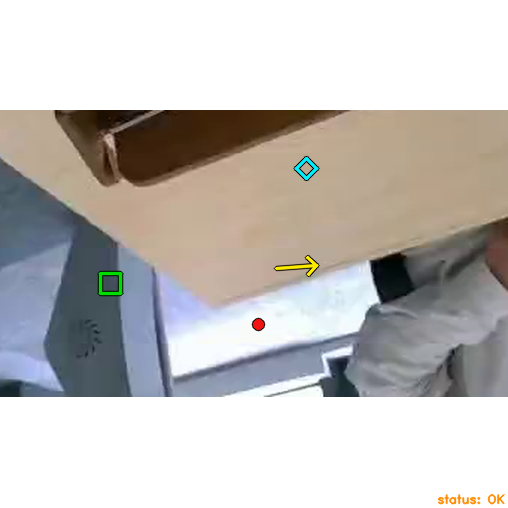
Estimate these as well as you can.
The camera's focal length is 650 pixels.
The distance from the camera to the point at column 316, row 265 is 64.2 centimetres.
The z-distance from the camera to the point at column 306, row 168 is 48.1 centimetres.
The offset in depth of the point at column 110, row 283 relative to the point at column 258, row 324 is -158.7 centimetres.
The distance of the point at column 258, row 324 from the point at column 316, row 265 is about 231.7 centimetres.
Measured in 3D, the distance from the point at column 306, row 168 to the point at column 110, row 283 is 94.3 centimetres.
